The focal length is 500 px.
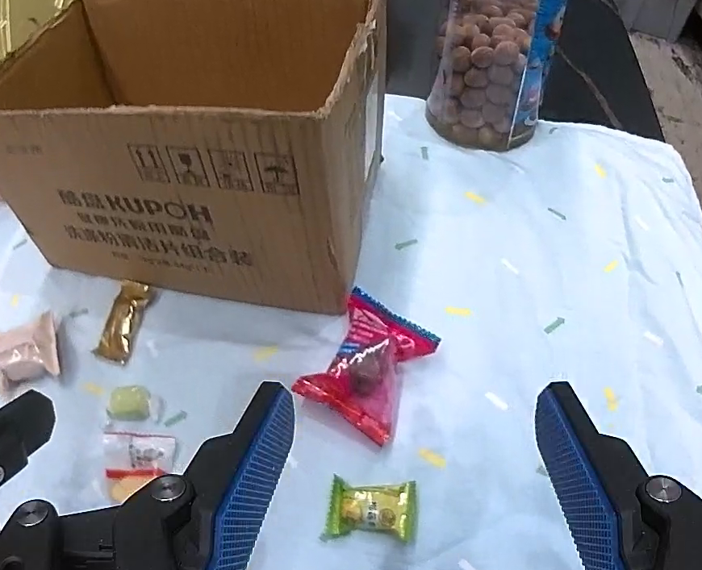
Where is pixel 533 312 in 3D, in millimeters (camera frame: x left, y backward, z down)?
(-114, -298, 18)

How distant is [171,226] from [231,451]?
0.628 feet

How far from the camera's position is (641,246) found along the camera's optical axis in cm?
31.8

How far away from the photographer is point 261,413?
102 mm

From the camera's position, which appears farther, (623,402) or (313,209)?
(623,402)

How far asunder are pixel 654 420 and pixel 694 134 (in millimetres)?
1111

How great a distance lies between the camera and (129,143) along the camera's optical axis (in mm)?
205

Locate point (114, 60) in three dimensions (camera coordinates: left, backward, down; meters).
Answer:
(0.194, -0.336, -0.173)

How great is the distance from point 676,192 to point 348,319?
0.954 feet

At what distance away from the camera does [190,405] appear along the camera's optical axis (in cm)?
27.6

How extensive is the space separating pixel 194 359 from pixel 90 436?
0.08 m

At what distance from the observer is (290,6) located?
0.28 metres

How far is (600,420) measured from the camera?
25.4 cm

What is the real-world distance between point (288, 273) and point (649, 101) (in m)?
0.43

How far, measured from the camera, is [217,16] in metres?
0.29

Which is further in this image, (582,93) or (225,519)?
(582,93)

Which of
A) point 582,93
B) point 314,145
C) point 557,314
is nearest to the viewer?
point 314,145

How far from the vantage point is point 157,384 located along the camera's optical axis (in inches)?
11.20

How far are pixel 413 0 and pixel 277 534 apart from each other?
1.974 ft

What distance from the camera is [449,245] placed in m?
0.33

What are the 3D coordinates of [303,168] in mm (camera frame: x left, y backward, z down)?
(20, -199, -47)

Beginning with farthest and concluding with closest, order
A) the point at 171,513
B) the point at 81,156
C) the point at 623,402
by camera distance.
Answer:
the point at 623,402, the point at 81,156, the point at 171,513

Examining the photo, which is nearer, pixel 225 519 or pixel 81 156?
pixel 225 519
